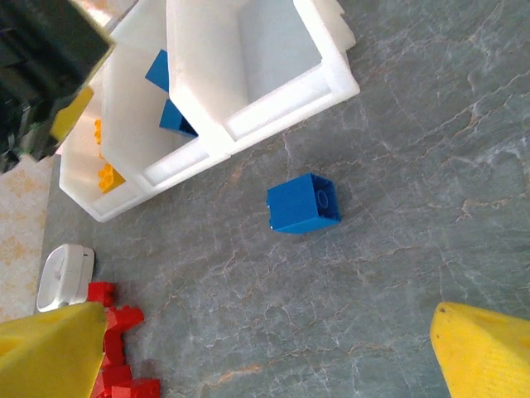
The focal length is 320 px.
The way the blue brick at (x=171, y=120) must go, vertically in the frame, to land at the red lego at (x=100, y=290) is down.
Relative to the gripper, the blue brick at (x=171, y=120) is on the left.
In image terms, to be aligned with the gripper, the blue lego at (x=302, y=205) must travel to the left.
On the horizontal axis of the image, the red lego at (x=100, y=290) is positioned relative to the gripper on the left.
